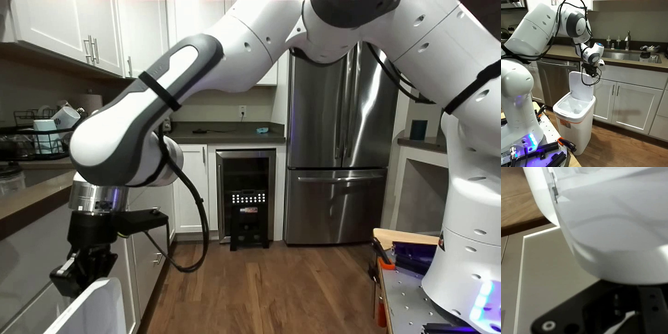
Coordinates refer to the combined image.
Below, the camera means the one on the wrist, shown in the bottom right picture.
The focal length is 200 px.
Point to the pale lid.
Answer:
[644, 212]

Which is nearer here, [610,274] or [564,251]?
[610,274]

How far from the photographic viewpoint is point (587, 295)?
10.6 centimetres

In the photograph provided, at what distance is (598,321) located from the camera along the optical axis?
0.114 m

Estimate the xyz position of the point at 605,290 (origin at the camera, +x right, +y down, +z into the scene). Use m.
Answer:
(0.012, 0.021, 0.110)

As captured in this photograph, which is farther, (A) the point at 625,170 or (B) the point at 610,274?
(A) the point at 625,170

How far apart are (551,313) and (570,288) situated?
1.191 ft

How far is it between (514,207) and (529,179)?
24.74 inches

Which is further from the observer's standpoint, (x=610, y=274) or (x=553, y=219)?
(x=553, y=219)

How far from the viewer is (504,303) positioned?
45.7 centimetres

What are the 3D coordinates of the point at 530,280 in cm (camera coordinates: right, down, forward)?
(-12.7, 7.2, 51.6)

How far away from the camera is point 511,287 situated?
1.648ft

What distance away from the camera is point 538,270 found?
0.545m

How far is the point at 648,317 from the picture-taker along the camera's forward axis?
0.080m

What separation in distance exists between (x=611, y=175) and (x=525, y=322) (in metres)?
0.318

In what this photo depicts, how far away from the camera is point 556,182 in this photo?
1.130 feet

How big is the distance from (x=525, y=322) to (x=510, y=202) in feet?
2.051

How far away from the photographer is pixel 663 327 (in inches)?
2.87
